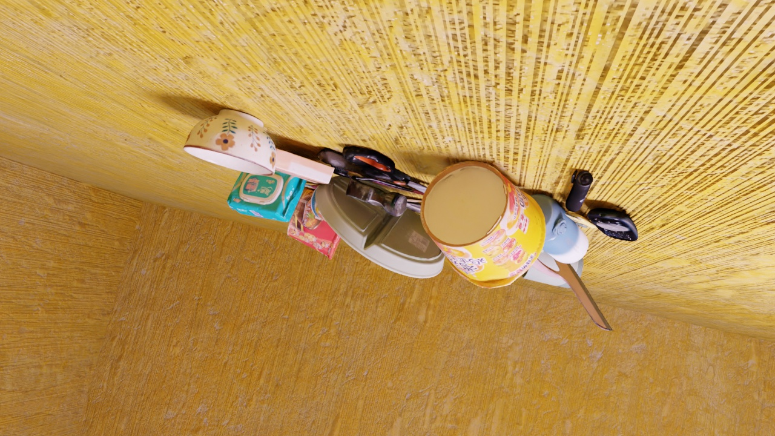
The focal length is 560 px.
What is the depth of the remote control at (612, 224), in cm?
74.3
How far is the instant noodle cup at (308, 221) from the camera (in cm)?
118.7
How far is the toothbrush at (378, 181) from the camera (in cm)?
88.2
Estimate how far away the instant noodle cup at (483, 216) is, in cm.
67.6
